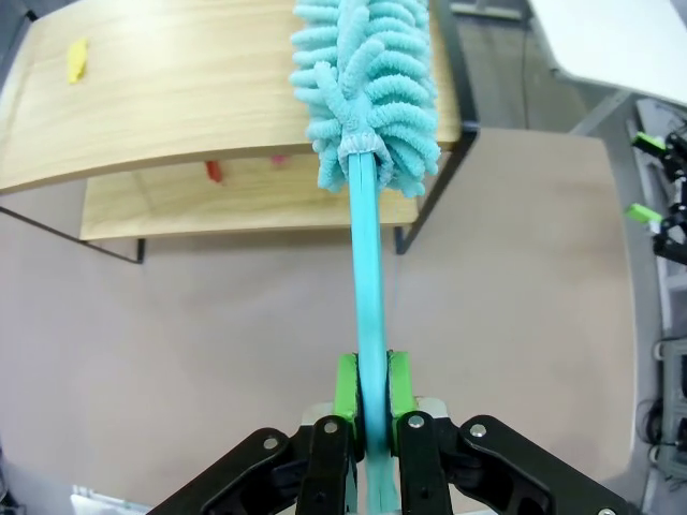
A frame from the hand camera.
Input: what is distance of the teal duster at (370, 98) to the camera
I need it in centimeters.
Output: Approx. 13.2 centimeters
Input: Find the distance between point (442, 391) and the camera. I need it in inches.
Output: Approx. 20.5 inches
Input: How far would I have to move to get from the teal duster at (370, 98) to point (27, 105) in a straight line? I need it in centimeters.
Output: Approx. 30.6 centimeters
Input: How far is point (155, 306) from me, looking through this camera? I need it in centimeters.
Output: Approx. 54.2 centimeters
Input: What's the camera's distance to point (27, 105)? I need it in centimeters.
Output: Approx. 22.9 centimeters
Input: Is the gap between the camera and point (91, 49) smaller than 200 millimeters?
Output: No
